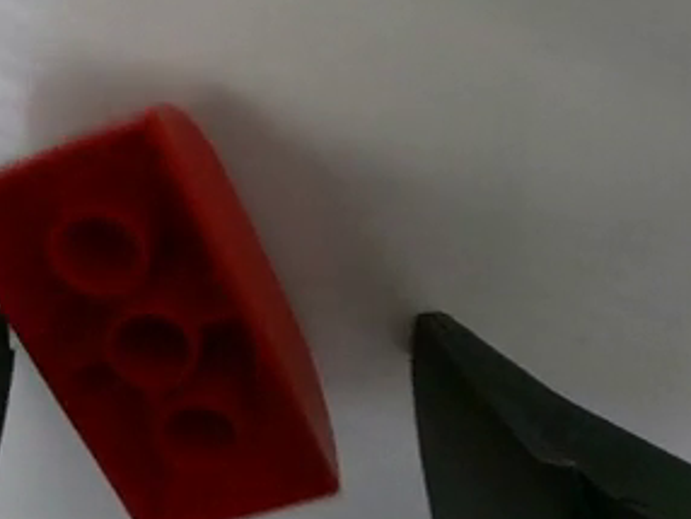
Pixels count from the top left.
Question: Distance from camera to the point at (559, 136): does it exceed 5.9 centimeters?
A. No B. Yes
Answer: B

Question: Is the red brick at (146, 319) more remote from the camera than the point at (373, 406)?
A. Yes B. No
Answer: B

